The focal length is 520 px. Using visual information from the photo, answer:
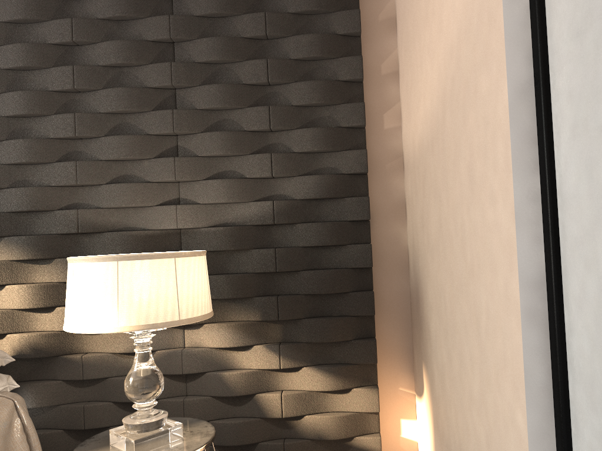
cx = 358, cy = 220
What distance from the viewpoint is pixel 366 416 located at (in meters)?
2.16

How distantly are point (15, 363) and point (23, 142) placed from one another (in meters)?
0.90

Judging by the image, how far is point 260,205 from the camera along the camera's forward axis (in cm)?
215

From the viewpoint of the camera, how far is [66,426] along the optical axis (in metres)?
2.10

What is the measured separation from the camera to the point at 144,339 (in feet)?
5.64

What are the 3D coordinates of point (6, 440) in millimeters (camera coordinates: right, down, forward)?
(-1279, 801, 1882)

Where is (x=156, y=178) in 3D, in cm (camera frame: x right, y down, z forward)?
(-84, -18, 215)

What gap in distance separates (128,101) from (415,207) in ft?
4.14

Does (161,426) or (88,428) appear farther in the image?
(88,428)

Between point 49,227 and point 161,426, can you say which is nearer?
point 161,426

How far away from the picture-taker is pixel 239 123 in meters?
2.18

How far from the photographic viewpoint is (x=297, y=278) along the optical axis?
216 centimetres

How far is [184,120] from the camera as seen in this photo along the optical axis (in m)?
2.15

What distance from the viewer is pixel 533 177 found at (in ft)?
2.56

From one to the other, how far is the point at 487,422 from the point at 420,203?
2.99 ft

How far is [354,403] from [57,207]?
1.48 meters

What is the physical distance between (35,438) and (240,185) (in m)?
1.24

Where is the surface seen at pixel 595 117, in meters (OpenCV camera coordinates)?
(0.29, -0.12, 0.62)

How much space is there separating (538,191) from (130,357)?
1.92 metres

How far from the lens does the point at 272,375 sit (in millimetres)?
2160
